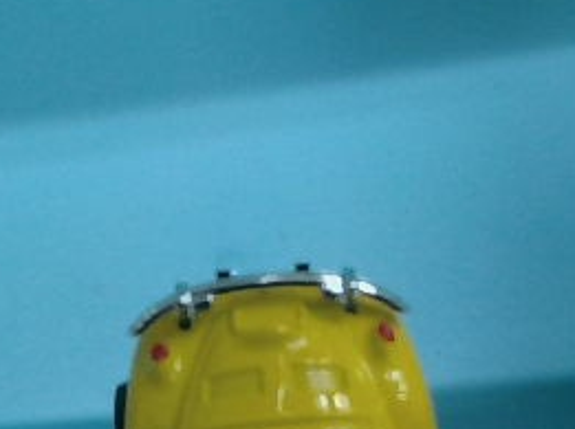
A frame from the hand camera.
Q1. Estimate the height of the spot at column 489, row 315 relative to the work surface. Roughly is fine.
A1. Approx. 0 mm.

